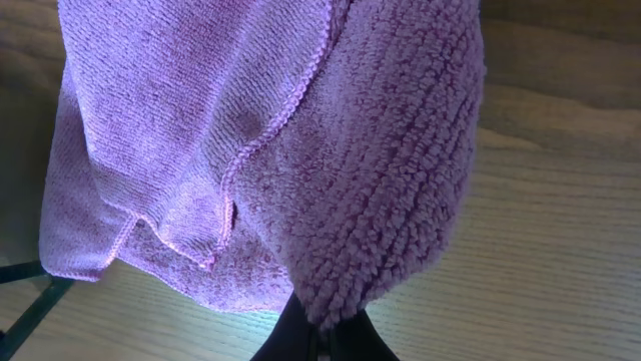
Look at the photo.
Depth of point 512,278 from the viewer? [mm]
Somewhere near 166 millimetres.
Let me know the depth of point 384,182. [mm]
Around 79 millimetres.
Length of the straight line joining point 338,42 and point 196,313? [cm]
Roughly 18.7 centimetres in a straight line.
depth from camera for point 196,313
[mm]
Depth: 211 millimetres.
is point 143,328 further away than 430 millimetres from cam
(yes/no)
No
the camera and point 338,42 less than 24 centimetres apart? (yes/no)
Yes
